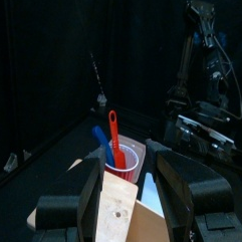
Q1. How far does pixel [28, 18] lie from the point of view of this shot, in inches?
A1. 19.4 in

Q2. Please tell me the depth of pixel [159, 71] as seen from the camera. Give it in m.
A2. 0.924 m

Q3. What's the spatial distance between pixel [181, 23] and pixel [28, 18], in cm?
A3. 71.2 cm

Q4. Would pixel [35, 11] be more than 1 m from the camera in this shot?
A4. no

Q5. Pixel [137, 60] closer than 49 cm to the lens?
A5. no

